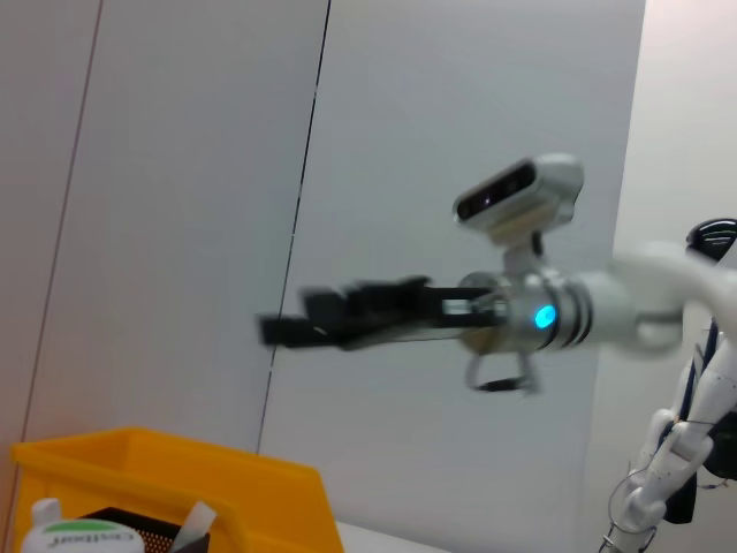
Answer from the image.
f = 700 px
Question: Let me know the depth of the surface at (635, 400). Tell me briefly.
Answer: 247.1 centimeters.

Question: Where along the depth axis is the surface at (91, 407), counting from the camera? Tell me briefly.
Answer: Close to 63.2 centimeters.

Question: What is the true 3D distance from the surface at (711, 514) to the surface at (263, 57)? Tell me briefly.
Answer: Approximately 227.9 centimeters.

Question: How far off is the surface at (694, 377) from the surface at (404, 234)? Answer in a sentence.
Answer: That's roughly 150.9 centimeters.

